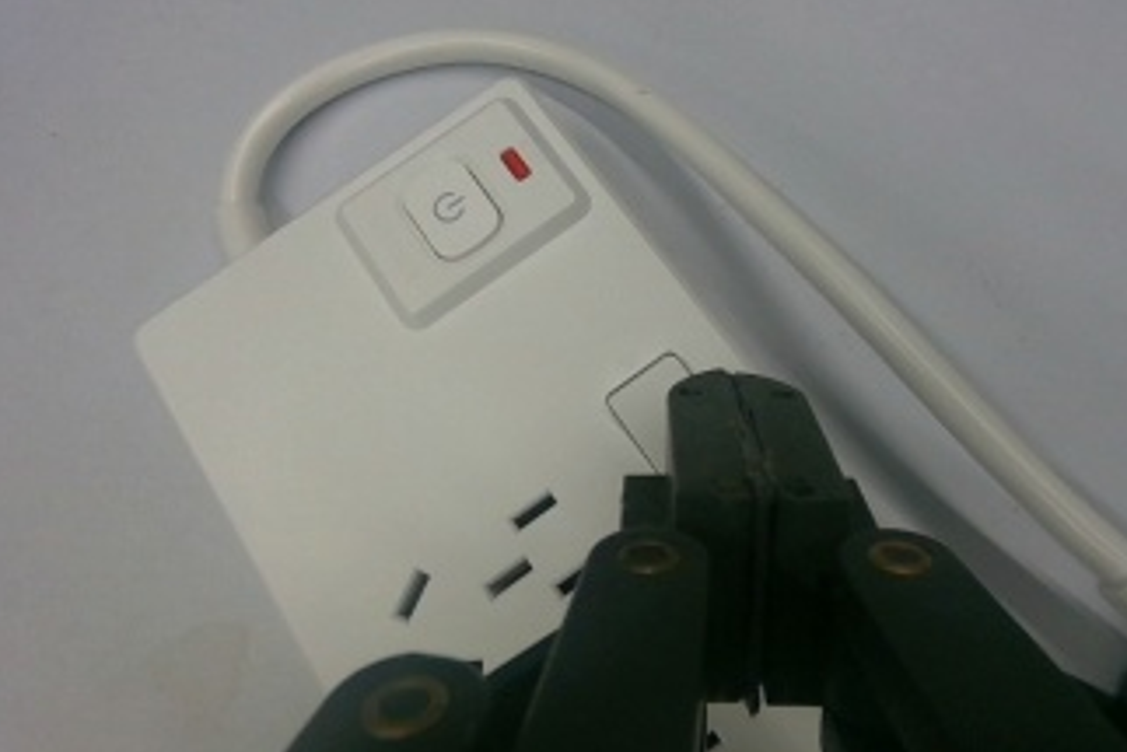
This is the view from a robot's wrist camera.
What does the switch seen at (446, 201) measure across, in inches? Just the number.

0.5

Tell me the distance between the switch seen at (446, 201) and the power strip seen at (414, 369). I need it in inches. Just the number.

1.2

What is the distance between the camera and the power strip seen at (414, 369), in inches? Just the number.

5.0

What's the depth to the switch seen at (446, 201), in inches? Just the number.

5.1

